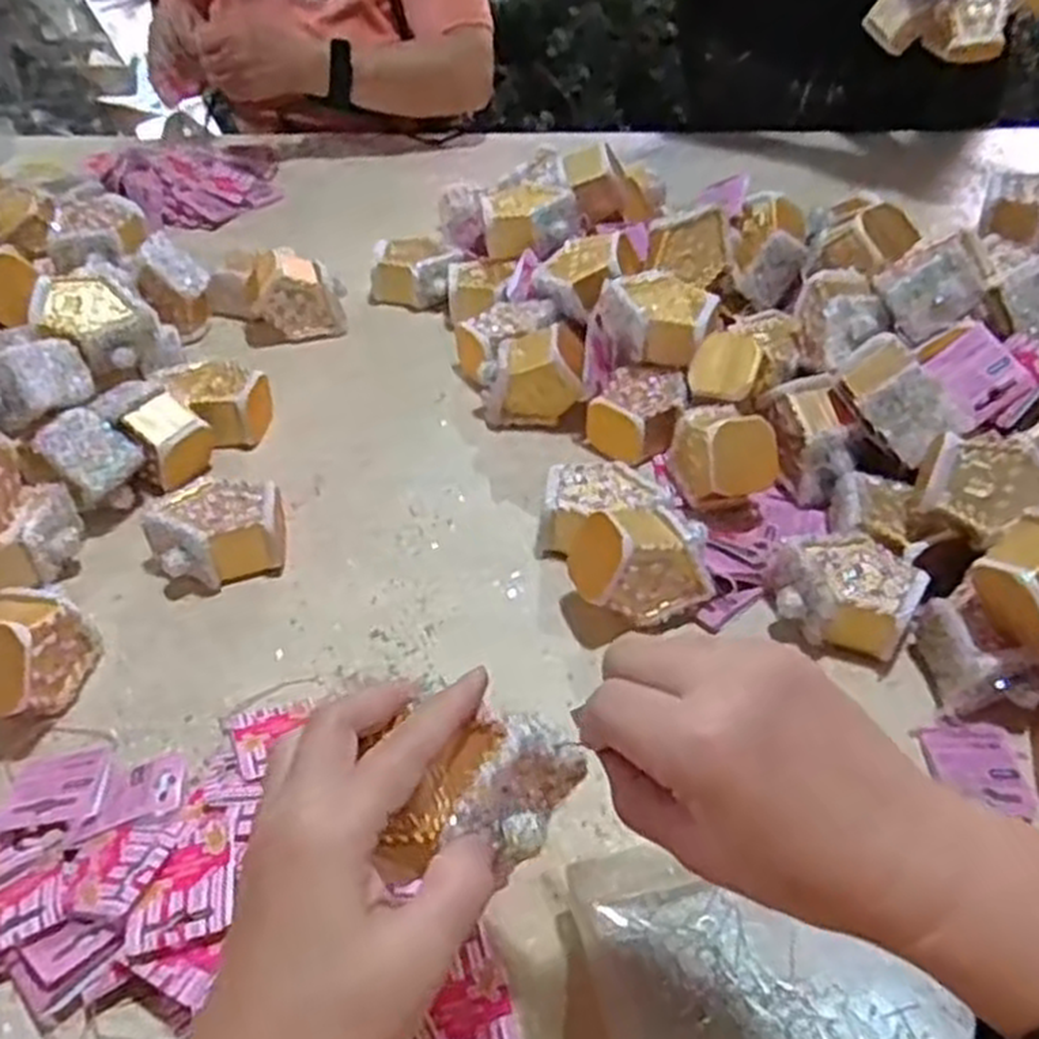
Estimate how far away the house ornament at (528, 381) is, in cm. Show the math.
Endpoints: (553, 323), (553, 426)
True size ≈ 7.9 cm
Size in the image = 426 - 323 = 103 px
Focal length ≈ 930 px
Distance from the camera = focal length * true size / size in the image = 930 * 7.9 / 103 = 71.3 cm
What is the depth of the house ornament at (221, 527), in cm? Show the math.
Endpoints: (141, 526), (285, 526)
True size ≈ 9.4 cm
Size in the image = 285 - 141 = 144 px
Distance from the camera = focal length * true size / size in the image = 930 * 9.4 / 144 = 60.7 cm
